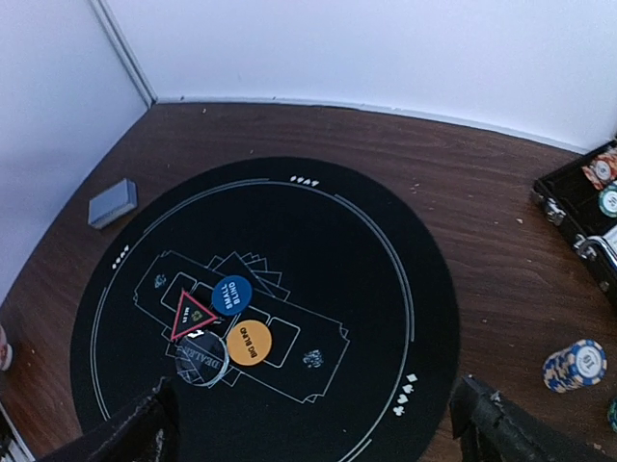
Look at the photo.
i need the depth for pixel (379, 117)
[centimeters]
Around 48.6 centimeters.
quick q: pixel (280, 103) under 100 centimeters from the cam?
Yes.
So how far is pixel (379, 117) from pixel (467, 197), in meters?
Around 0.198 meters.
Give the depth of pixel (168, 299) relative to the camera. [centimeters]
Around 36.3 centimeters.
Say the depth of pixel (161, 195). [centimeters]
Around 47.7 centimeters.
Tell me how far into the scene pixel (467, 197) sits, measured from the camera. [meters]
Around 0.369 meters.
